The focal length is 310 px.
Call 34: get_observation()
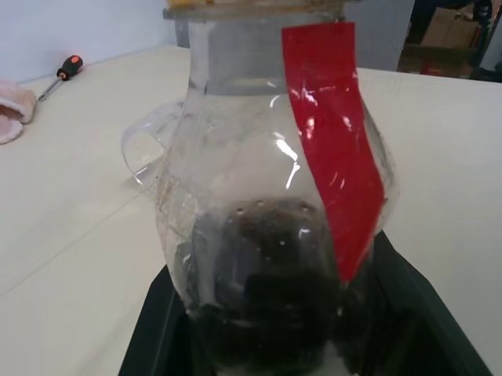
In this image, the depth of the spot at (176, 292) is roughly 7 cm.
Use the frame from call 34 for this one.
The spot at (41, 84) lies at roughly 50 cm from the camera.
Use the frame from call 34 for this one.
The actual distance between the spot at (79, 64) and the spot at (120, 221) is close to 46 cm.
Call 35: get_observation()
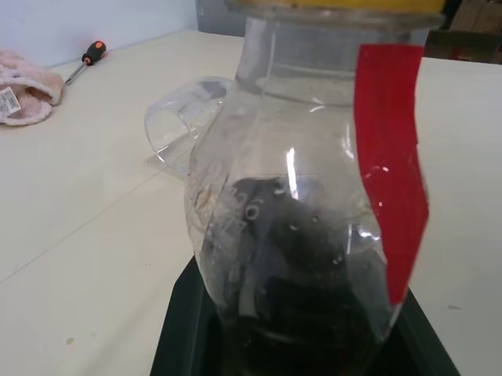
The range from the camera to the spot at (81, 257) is 19 cm.
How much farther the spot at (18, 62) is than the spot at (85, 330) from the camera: 25 cm.
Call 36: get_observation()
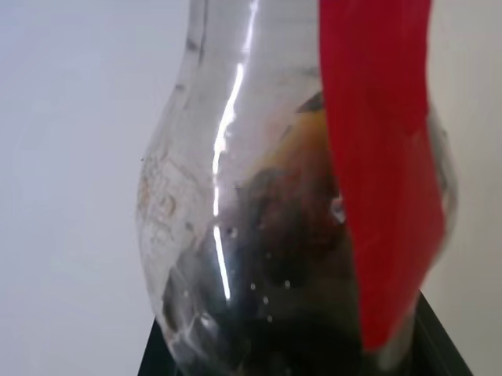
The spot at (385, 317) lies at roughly 9 cm from the camera.
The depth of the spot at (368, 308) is 9 cm.
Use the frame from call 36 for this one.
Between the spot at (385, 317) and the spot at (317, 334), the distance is 4 cm.
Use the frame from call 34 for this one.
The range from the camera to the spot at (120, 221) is 23 cm.
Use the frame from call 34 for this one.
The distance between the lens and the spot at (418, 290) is 7 cm.
